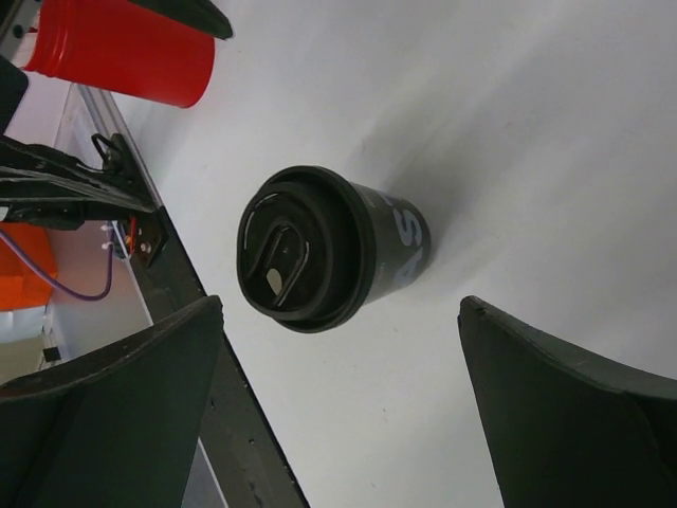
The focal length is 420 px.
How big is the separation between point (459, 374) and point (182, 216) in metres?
0.365

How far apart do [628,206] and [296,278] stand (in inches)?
6.78

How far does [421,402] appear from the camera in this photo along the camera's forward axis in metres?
0.292

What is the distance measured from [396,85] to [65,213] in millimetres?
408

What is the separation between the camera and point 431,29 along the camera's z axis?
0.273 metres

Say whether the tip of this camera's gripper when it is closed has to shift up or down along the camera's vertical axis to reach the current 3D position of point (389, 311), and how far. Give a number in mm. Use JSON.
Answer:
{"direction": "down", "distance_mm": 23}

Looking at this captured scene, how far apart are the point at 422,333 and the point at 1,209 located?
0.445 metres

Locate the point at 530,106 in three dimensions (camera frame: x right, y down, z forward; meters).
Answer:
(0.107, -0.086, 0.236)

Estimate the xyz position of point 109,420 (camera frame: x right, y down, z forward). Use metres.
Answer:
(-0.045, 0.031, 0.078)

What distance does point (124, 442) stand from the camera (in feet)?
0.273

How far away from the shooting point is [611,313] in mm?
215

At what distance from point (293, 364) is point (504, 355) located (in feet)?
0.951

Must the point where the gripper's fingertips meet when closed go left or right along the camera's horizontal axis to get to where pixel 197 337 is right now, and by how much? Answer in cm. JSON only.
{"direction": "left", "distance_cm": 4.2}

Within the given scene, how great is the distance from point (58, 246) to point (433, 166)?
0.792 metres

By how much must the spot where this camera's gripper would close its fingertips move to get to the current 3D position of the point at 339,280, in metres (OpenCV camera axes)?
(-0.001, -0.005, 0.046)

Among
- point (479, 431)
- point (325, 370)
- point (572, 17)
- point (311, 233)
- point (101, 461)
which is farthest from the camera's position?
point (325, 370)

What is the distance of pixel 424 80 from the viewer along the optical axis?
27.8cm

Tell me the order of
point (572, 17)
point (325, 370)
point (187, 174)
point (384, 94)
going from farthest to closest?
1. point (187, 174)
2. point (325, 370)
3. point (384, 94)
4. point (572, 17)

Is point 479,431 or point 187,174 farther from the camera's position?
point 187,174

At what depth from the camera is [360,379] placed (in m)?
0.326

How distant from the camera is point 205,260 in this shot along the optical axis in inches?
18.12

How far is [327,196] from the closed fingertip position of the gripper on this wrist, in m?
0.068

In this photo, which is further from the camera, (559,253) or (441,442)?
(441,442)

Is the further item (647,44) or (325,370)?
(325,370)

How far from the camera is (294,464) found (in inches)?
15.03

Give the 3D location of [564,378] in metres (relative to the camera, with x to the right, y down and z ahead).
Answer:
(0.043, 0.024, 0.079)

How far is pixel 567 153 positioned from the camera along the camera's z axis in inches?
8.85
